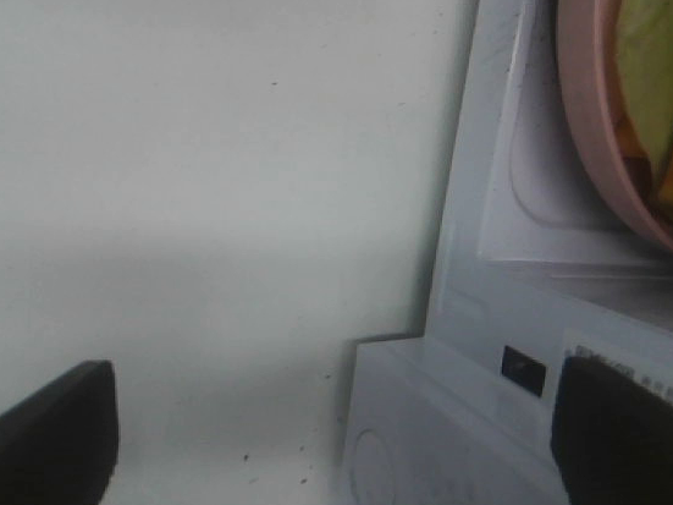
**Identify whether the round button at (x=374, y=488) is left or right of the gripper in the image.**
I'm going with right.

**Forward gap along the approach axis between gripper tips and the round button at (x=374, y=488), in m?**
Approximately 0.099 m.

